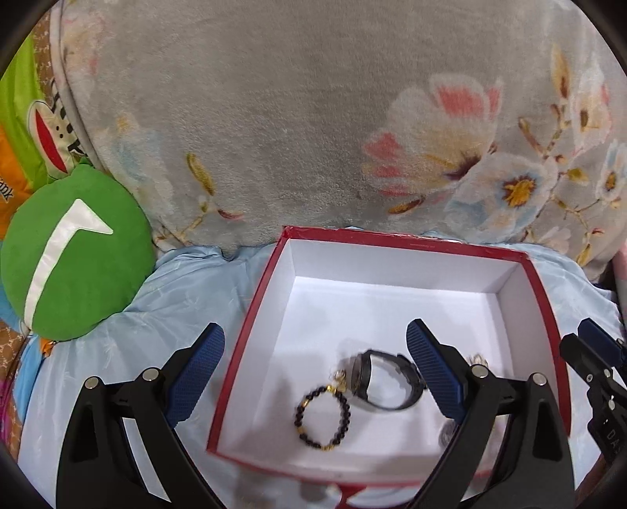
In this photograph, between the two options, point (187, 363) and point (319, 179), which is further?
point (319, 179)

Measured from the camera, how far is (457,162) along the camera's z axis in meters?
0.255

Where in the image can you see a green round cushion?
(74, 250)

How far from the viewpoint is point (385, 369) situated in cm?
23.8

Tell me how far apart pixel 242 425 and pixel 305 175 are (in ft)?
0.953

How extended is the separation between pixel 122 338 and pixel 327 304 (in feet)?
1.051

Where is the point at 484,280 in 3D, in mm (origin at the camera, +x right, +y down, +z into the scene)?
(239, 36, 274)

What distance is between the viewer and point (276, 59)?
183 mm

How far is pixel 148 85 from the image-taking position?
0.624ft

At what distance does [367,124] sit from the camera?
0.770 ft

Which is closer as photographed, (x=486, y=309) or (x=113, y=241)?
(x=486, y=309)

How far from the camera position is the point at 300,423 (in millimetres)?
198

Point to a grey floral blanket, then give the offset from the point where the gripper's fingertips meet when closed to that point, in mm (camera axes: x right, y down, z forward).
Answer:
[313,117], offset (1, -185, 104)

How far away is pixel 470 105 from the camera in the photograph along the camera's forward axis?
19.1cm

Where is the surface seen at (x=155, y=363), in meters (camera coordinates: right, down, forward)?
(-0.208, 0.145, 0.245)

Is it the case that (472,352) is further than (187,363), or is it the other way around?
(472,352)

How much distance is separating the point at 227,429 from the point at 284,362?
114mm

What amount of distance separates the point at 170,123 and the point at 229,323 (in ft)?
0.894

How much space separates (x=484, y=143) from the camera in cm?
22.7

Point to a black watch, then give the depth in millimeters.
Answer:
(382, 382), 228 millimeters

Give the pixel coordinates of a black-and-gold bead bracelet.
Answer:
[323, 417]
